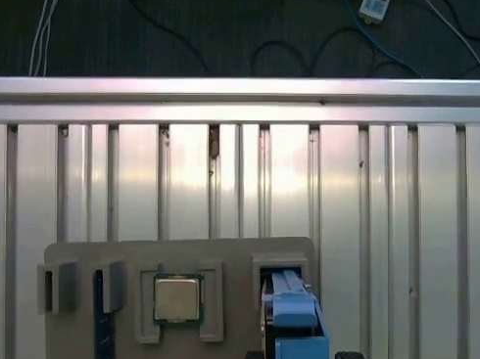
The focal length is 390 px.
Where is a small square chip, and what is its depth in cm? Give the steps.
Location: (177, 298)
Endpoints: (177, 276), (177, 322)
Size in pixels = 322 − 276 = 46 px
Actual size ≈ 3.4 cm
Distance from the camera = focal length × actual size ÷ size in pixels = 390 × 3.4 ÷ 46 = 28.8 cm
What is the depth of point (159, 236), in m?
0.306
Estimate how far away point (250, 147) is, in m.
0.309
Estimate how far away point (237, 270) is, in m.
0.298
